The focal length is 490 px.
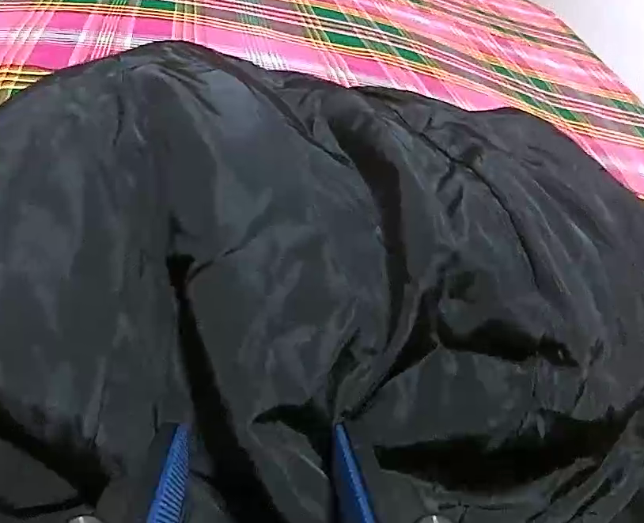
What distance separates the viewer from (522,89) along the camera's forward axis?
1.977 feet

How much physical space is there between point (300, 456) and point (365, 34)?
1.692ft

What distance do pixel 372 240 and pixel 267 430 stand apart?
0.203 ft

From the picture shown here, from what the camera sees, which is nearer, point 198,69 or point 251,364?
point 251,364

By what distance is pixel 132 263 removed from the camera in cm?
11.9

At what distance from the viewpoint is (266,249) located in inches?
5.06

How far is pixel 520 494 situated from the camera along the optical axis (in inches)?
4.95

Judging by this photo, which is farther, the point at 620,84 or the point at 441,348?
the point at 620,84

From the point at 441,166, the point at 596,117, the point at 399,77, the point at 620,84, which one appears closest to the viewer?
the point at 441,166

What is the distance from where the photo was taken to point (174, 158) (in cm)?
13.5

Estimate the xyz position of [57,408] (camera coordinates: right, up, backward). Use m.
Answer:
(-0.061, -0.034, -0.097)

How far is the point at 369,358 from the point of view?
125mm

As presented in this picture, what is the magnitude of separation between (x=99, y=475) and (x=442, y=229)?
0.379 ft

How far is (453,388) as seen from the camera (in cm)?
12.8

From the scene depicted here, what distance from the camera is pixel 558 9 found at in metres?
1.68

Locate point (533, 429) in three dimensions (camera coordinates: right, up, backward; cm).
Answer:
(6.4, -4.7, -12.9)

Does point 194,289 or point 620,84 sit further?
point 620,84

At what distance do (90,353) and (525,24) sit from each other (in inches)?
40.60

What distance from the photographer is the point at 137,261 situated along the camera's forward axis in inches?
4.71

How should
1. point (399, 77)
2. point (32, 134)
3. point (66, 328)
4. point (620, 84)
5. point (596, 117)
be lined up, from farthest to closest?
point (620, 84), point (596, 117), point (399, 77), point (32, 134), point (66, 328)

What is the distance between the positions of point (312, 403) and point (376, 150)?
0.09m

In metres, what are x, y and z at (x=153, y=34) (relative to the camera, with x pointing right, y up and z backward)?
(-0.134, 0.195, -0.362)

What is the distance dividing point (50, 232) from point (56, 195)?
12 mm
